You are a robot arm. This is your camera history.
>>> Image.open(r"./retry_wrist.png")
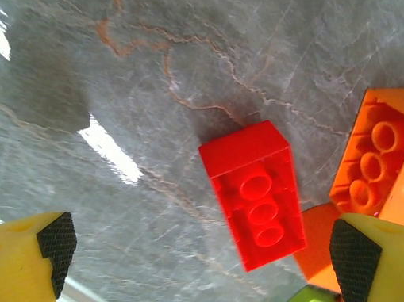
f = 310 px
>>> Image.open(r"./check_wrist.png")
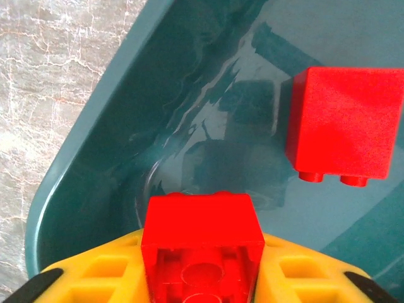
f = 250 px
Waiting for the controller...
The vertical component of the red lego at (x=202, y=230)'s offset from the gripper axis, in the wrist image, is 0.022 m up.
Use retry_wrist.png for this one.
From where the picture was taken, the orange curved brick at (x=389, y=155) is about 0.130 m away.
